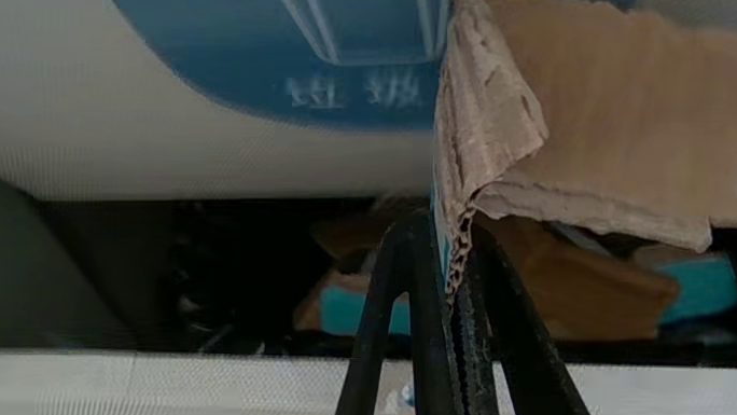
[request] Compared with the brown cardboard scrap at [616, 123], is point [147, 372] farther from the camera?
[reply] yes
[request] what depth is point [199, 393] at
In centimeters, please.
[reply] I'd estimate 20.2 centimeters.
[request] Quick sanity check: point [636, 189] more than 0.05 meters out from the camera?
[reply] yes
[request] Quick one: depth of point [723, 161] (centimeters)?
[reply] 12.1 centimeters from the camera.
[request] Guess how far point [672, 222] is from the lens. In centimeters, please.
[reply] I'd estimate 12.7 centimeters.
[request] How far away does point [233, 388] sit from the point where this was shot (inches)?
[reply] I'd say 7.9 inches.
